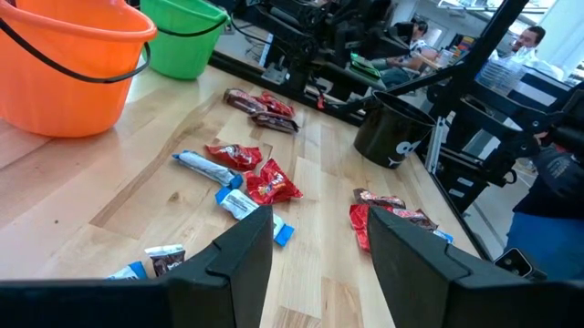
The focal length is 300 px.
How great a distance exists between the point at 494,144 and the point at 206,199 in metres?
0.861

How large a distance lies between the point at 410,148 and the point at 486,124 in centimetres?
36.8

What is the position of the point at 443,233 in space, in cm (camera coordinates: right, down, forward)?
(23.0, 10.3, 45.3)

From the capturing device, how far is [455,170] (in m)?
0.808

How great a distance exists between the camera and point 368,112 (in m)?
0.605

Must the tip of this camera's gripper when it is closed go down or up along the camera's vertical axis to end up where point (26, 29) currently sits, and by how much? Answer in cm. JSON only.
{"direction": "up", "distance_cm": 12.5}

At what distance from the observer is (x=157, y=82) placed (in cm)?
52.5

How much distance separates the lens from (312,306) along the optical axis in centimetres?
27.0

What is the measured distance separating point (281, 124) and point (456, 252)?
49.5 cm

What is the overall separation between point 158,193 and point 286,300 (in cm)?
17.1

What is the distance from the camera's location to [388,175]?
58.9cm

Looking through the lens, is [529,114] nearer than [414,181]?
No

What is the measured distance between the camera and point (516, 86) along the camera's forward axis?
86.62 inches

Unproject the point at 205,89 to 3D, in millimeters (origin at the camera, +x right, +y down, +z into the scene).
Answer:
(-176, -153, 584)

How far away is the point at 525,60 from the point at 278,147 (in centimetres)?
261.1

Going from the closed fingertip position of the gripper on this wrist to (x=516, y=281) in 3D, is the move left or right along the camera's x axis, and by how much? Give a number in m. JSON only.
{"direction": "right", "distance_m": 0.034}

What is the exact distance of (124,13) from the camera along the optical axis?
1.152 feet

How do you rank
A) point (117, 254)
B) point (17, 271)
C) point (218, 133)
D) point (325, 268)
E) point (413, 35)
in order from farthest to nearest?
1. point (413, 35)
2. point (218, 133)
3. point (325, 268)
4. point (117, 254)
5. point (17, 271)

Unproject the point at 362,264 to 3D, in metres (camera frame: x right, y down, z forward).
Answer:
(0.079, 0.114, 0.343)

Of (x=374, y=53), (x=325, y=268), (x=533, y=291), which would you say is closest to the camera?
(x=533, y=291)

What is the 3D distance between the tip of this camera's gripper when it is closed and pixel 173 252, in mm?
179

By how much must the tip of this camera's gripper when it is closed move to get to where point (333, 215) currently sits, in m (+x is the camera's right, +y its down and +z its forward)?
(0.043, 0.047, 0.292)

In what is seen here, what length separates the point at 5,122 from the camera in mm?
309

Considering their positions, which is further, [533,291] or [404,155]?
[404,155]

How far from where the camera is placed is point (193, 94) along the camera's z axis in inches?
21.32

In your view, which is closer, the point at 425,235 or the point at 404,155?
the point at 425,235

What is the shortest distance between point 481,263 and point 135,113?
453 millimetres
